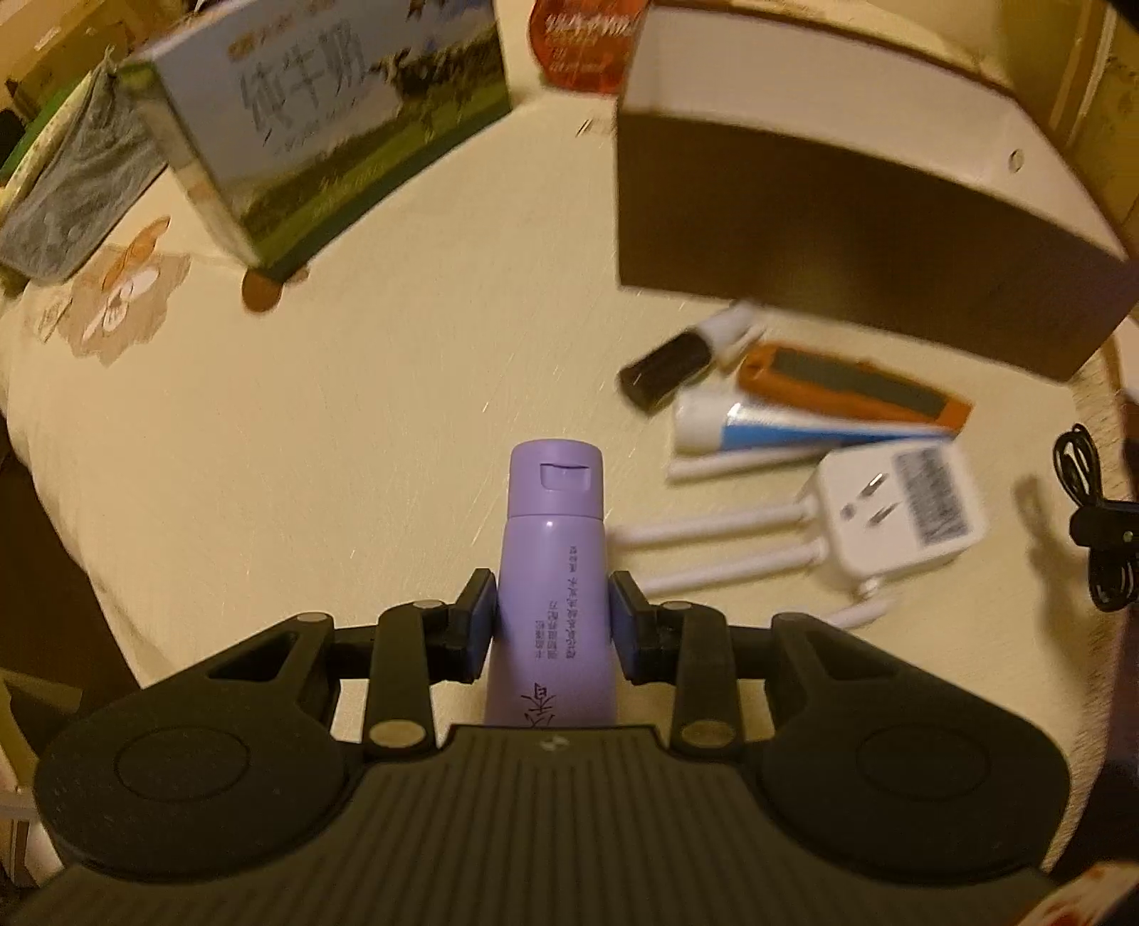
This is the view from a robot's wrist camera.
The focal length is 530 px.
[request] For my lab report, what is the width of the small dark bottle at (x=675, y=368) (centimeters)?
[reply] 2.3 cm
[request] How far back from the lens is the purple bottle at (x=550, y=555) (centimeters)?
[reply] 13.9 cm
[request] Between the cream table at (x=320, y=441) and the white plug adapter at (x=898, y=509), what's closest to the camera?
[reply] The white plug adapter
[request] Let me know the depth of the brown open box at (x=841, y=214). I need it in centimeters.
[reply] 21.4 cm
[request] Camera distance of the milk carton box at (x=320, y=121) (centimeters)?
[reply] 28.8 cm
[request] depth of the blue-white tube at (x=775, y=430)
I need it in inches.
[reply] 8.8 in
